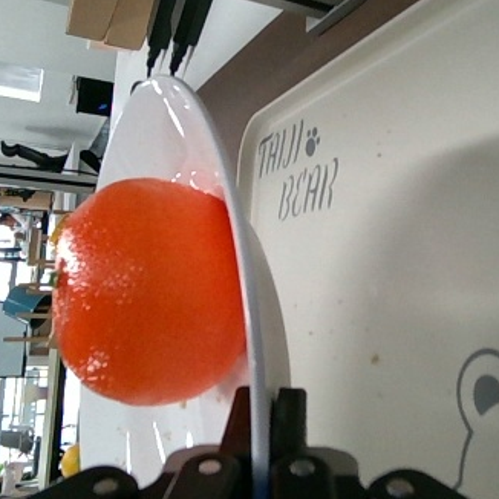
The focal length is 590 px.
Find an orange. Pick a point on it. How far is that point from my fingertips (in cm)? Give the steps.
Where the fingertips would meet: pixel (274, 425), depth ≈ 16.4 cm
Orange: pixel (147, 291), depth ≈ 16.0 cm
Forward = object depth - fingertip depth = 16.0 - 16.4 = -0.4 cm
Right of the fingertips ≈ -3.4 cm
Down from the fingertips ≈ -3.8 cm
Straight-line distance = √(forward² + right² + down²) = √((-0.4)² + (-3.4)² + (-3.8)²) = 5.1 cm
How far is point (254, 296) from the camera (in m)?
0.141
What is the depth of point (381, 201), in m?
0.300
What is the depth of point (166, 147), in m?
0.231
